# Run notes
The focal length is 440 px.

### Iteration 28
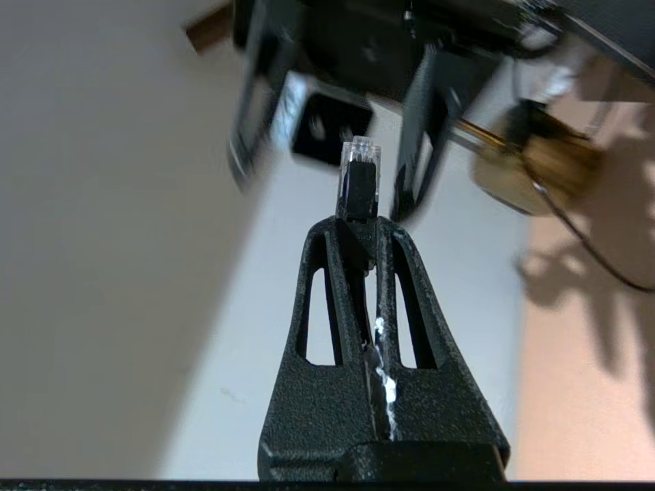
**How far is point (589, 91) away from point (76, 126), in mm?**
694 mm


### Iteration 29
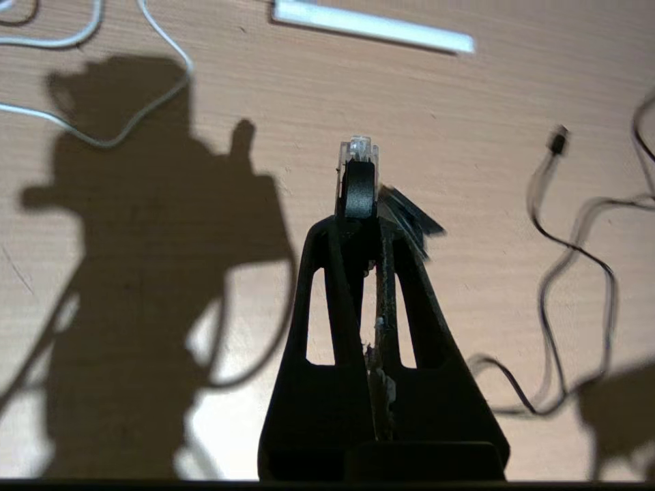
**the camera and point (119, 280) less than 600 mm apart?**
yep

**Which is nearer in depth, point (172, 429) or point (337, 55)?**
point (172, 429)

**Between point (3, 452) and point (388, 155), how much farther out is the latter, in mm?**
118 mm

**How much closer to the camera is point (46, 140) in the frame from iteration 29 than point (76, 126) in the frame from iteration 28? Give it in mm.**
209 mm


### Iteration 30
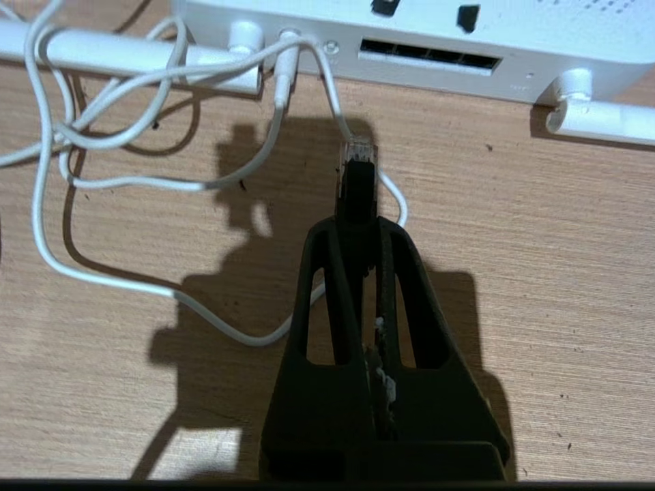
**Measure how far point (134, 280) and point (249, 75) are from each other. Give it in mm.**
89 mm

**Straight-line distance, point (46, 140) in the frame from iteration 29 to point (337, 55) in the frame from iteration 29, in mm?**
218 mm

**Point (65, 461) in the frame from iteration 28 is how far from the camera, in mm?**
365 mm

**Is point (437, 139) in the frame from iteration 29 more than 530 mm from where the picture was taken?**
nope

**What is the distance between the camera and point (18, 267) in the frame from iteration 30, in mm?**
166 mm

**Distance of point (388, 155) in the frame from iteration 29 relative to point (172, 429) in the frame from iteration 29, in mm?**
255 mm

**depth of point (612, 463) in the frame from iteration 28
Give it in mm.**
417 mm

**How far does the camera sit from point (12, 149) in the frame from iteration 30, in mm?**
178 mm

